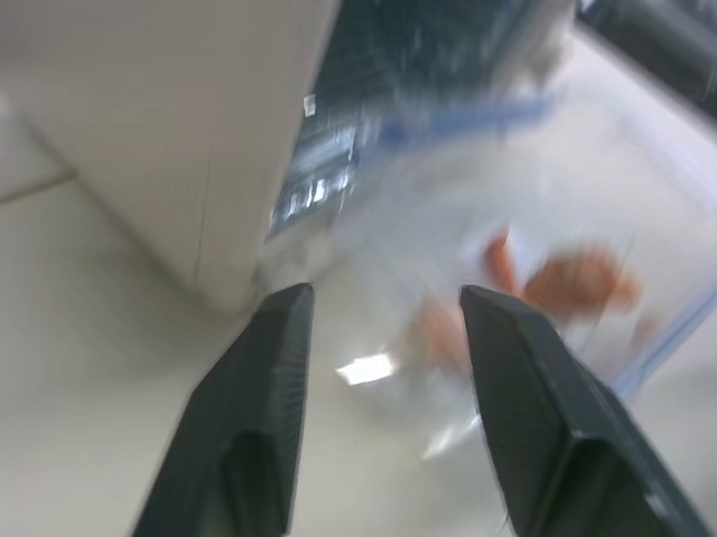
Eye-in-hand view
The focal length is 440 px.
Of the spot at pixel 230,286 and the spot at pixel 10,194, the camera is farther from the spot at pixel 10,194.
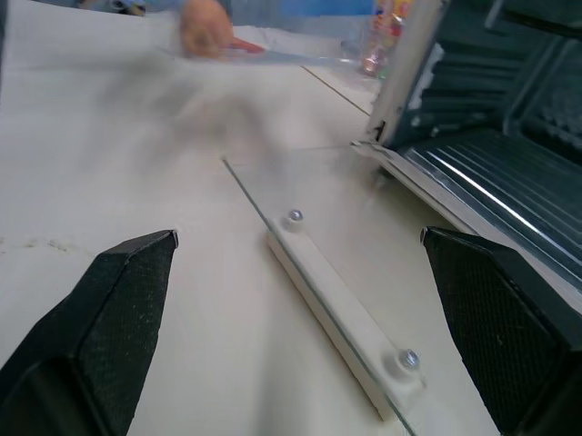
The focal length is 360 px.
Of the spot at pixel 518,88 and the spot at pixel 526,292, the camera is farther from the spot at pixel 518,88.
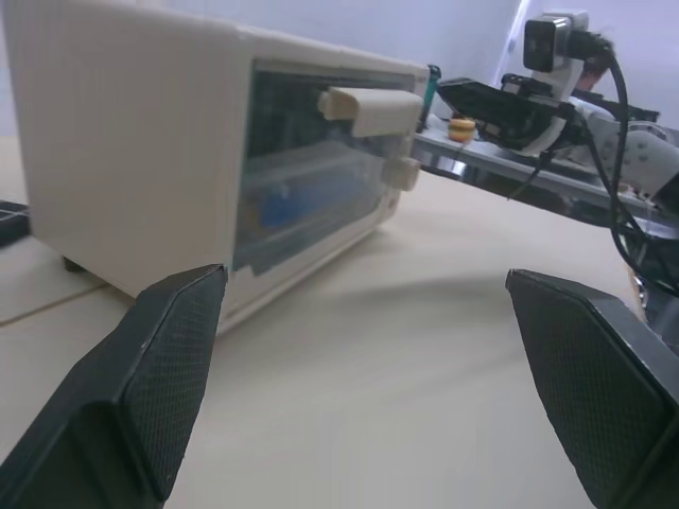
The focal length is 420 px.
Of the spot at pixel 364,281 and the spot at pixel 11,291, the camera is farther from the spot at pixel 364,281.
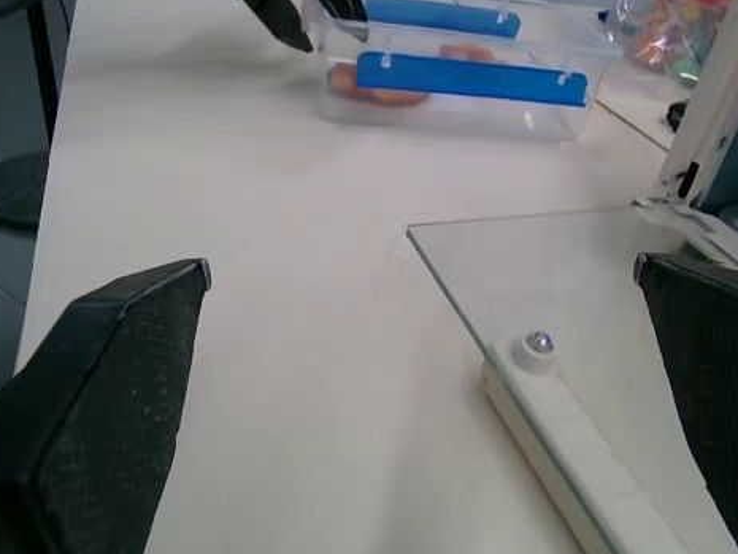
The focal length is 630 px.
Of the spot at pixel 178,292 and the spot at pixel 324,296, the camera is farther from the spot at pixel 324,296.
